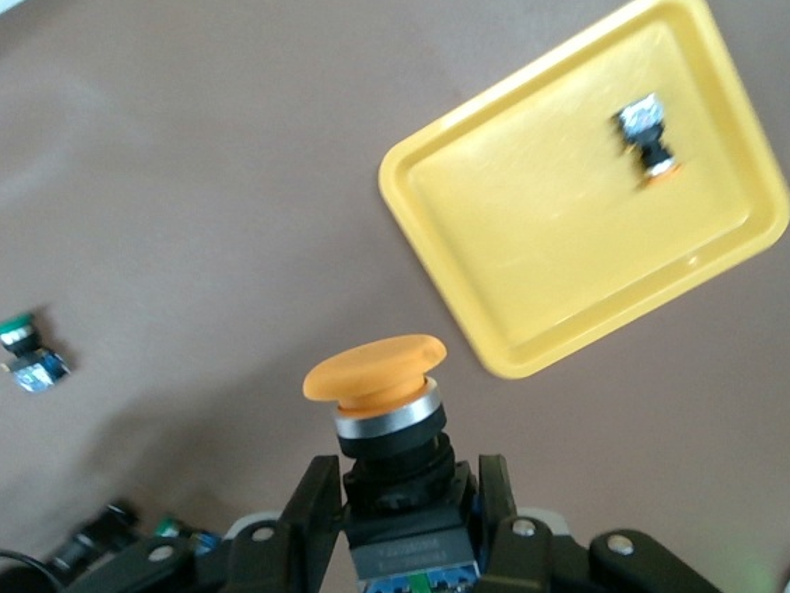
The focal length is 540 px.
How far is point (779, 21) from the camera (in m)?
0.50
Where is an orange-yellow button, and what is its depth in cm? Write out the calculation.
Position in the image: (373, 379)
Edges: (315, 399), (445, 355)
Apparent span = √((445 - 315)² + (399 - 355)²) = 137 px
True span ≈ 3.6 cm
Depth = focal length · true span / apparent span = 540 · 3.6 / 137 = 14.2 cm
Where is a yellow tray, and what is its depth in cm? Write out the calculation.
Position in the image: (528, 212)
Edges: (435, 282), (745, 96)
Apparent span = √((745 - 435)² + (282 - 96)²) = 362 px
True span ≈ 33.3 cm
Depth = focal length · true span / apparent span = 540 · 33.3 / 362 = 49.7 cm
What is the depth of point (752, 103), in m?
0.51
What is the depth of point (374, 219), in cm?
54.3
